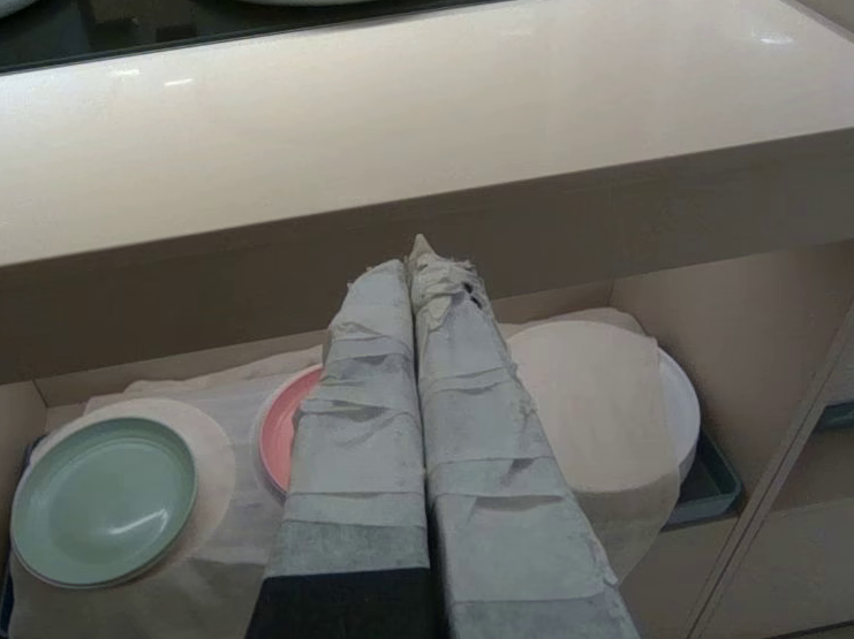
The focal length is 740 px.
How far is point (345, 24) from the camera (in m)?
0.606
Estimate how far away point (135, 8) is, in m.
0.672
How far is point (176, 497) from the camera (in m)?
0.743
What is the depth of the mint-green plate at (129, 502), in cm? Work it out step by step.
Real size ≈ 18.5 cm
Edge pixels: (14, 502), (194, 502)
Apparent size = 194 - 14 = 180 px
Distance from the camera = focal length · real size / apparent size = 740 · 18.5 / 180 = 76.1 cm
